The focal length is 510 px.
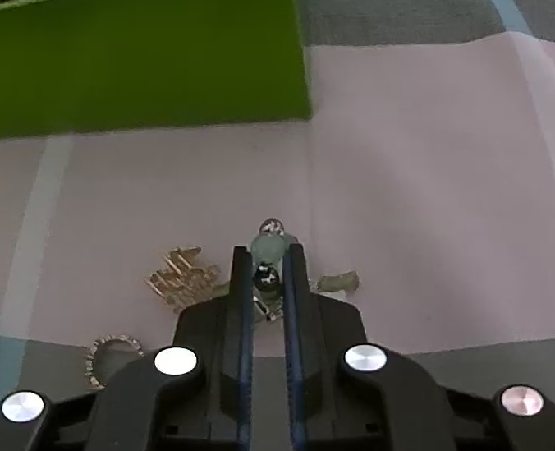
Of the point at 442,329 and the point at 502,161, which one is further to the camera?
the point at 502,161

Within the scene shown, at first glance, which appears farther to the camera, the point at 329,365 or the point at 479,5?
the point at 479,5

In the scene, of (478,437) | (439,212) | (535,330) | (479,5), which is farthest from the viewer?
(479,5)

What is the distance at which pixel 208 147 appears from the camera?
196 millimetres

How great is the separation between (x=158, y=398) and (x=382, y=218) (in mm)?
114

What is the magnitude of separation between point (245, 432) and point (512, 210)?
130 millimetres

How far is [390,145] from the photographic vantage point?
18.5 cm

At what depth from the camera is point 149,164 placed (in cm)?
19.6

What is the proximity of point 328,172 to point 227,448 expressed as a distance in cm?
12.6

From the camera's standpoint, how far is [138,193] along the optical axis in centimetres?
19.0

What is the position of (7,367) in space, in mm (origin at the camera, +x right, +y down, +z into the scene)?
(-97, 56, 163)

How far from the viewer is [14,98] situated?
185mm

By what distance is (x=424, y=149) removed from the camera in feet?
0.597

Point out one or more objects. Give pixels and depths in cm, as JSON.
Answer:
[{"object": "green box", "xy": [81, 76], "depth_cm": 17.3}]

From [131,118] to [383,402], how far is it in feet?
0.526

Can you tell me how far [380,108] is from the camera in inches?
7.60

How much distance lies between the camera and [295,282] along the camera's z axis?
0.356 ft

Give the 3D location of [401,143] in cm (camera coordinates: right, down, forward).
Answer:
(4.7, -3.0, 18.5)
